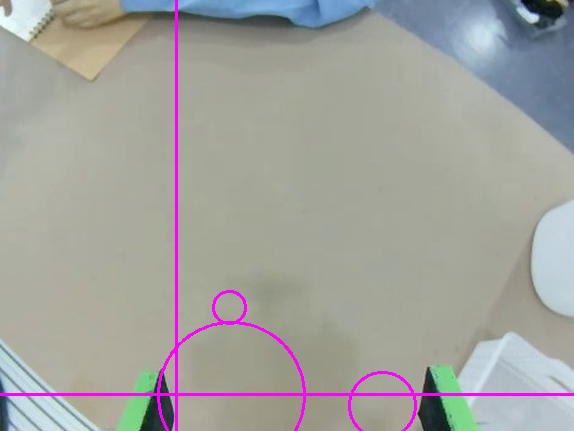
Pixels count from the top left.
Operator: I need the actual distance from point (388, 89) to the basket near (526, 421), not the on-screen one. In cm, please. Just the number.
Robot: 42.3
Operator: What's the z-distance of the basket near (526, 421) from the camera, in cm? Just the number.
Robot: 42.5
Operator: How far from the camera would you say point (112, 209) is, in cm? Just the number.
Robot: 47.0
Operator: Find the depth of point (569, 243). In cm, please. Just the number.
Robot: 38.9
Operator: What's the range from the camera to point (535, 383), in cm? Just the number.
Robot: 43.0
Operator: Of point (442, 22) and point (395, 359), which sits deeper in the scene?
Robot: point (442, 22)
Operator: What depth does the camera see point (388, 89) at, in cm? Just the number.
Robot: 51.2
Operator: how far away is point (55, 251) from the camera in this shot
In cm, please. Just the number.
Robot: 45.8
